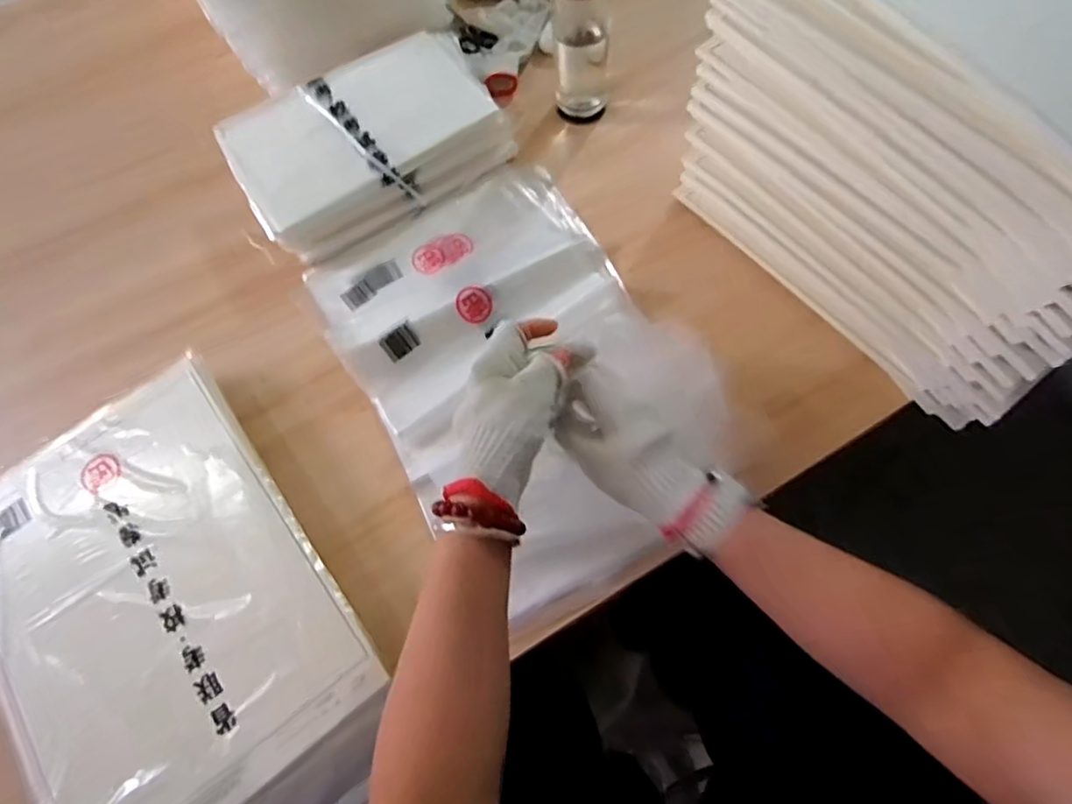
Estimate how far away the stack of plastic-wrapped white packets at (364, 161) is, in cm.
71.0
